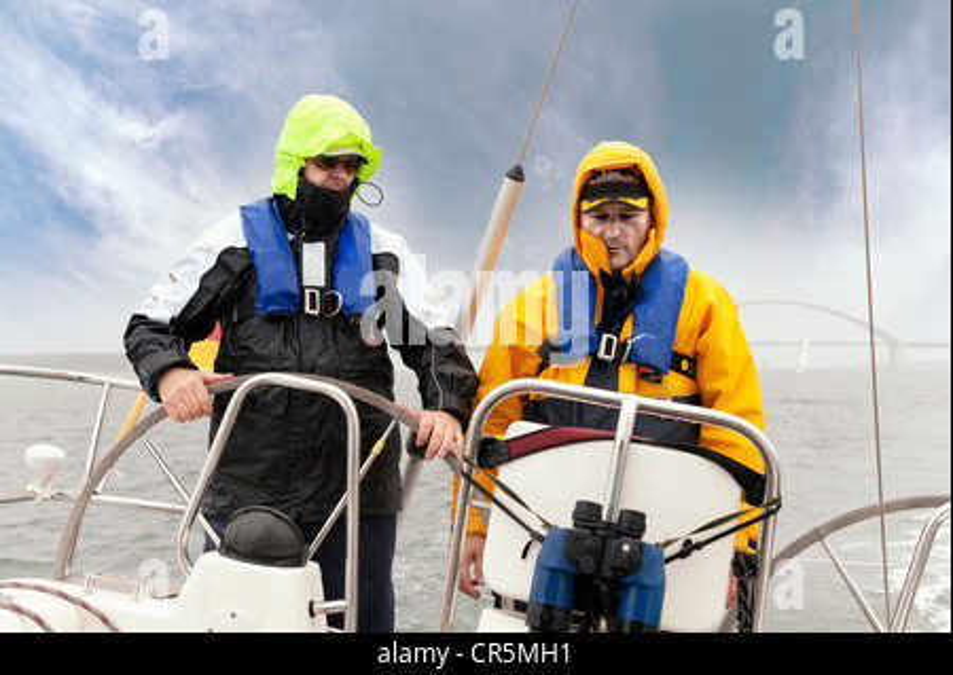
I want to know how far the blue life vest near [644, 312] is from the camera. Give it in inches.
110.4
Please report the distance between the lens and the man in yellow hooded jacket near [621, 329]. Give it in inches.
111.1
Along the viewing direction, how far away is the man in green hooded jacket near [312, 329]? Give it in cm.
291.4
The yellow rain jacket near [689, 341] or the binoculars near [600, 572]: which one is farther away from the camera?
yellow rain jacket
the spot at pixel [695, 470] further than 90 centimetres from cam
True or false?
true
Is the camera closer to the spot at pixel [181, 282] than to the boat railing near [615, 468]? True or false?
false
